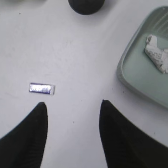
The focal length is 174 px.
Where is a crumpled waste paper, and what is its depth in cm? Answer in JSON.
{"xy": [162, 55], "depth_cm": 33.5}
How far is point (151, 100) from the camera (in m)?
0.304
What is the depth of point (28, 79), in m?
0.364
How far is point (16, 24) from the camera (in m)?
0.365
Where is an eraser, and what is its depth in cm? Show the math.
Location: (42, 88)
Opposite edges: (29, 87), (54, 90)
Apparent size = √((54 - 29)² + (90 - 87)²) = 25 px
Real size ≈ 5.3 cm
Depth = focal length × real size / apparent size = 174 × 5.3 / 25 = 36.9 cm
